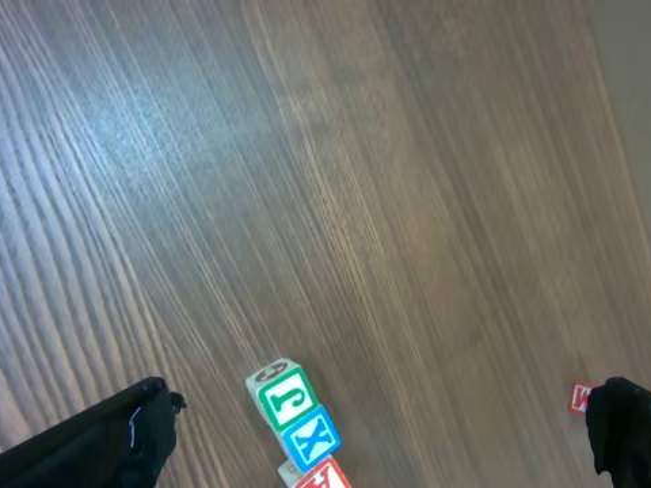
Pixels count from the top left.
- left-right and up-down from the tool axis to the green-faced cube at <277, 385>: 6.4 cm to the left / 11.5 cm down
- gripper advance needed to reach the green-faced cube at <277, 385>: 12.4 cm
